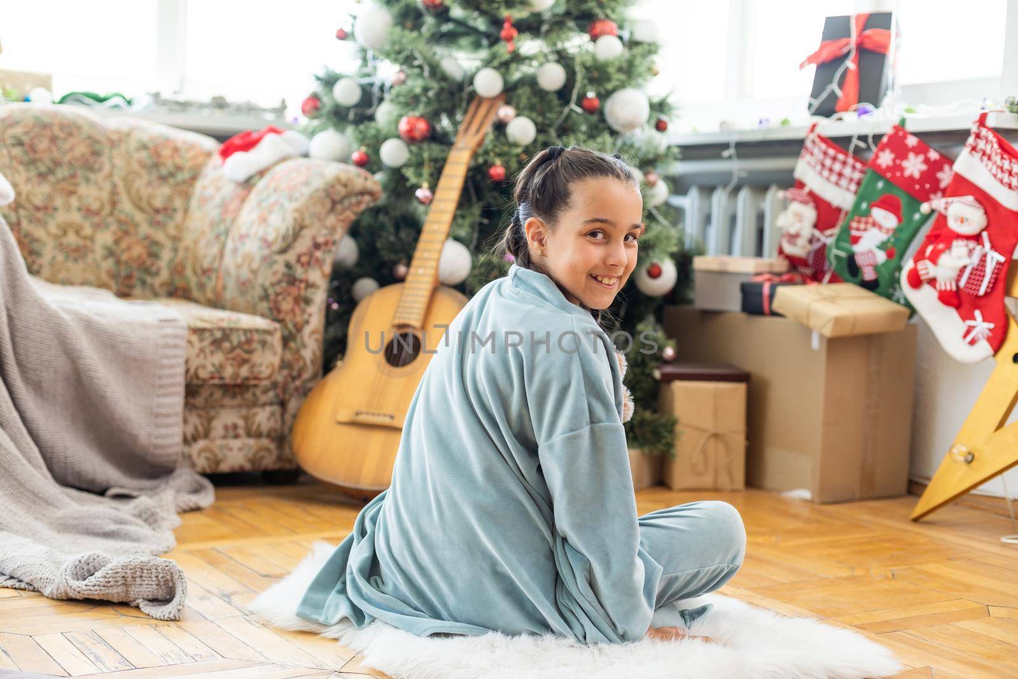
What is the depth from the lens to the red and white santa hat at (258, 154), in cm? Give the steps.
Opposite edges: (222, 172), (305, 136)
Actual size across the line of sight ≈ 23.7 cm
Apparent size = √((305 - 222)² + (172 - 136)²) = 90 px
Focal length ≈ 1040 px
Depth = focal length · actual size / apparent size = 1040 · 23.7 / 90 = 273.9 cm
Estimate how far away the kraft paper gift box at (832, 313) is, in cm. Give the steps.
Opposite edges: (773, 309), (909, 309)
Actual size across the line of sight ≈ 31.2 cm
Apparent size = 909 - 773 = 136 px
Depth = focal length · actual size / apparent size = 1040 · 31.2 / 136 = 238.6 cm
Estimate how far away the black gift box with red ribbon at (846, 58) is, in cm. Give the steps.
Opposite edges: (829, 16), (829, 117)
Actual size across the line of sight ≈ 26.3 cm
Apparent size = 117 - 16 = 101 px
Depth = focal length · actual size / apparent size = 1040 · 26.3 / 101 = 270.8 cm
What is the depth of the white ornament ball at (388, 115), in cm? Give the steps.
Opposite edges: (386, 100), (386, 129)
Actual size across the line of sight ≈ 7.4 cm
Apparent size = 129 - 100 = 29 px
Depth = focal length · actual size / apparent size = 1040 · 7.4 / 29 = 265.4 cm
